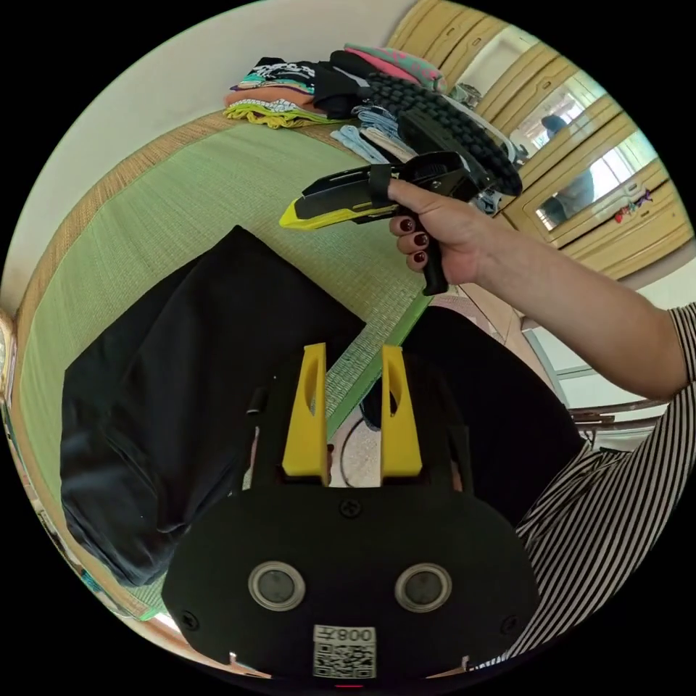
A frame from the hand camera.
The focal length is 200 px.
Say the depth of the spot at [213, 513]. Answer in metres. About 0.041 m.
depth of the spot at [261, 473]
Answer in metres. About 0.060 m.
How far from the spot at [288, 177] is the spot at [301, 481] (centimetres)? About 44.8 cm.
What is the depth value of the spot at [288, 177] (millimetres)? About 287 mm.
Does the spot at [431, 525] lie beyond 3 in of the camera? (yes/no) No.
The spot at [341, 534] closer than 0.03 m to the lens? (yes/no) No.
